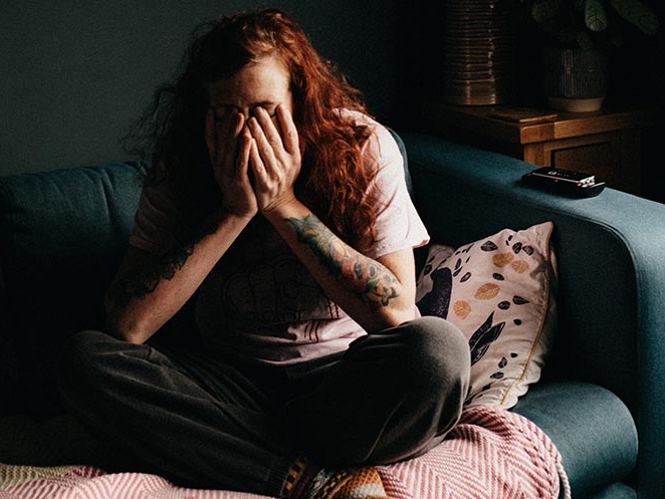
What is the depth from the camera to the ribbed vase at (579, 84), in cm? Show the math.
Edges: (575, 48), (575, 114)
Real span parallel to the image plane ≈ 14.8 cm
Span in the image = 114 − 48 = 66 px
Focal length ≈ 1020 px
Distance = focal length × real span ÷ span in the image = 1020 × 14.8 ÷ 66 = 228.7 cm
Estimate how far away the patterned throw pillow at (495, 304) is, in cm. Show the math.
Edges: (504, 228), (504, 409)
Real span parallel to the image plane ≈ 32.2 cm
Span in the image = 409 − 228 = 181 px
Distance = focal length × real span ÷ span in the image = 1020 × 32.2 ÷ 181 = 181.5 cm
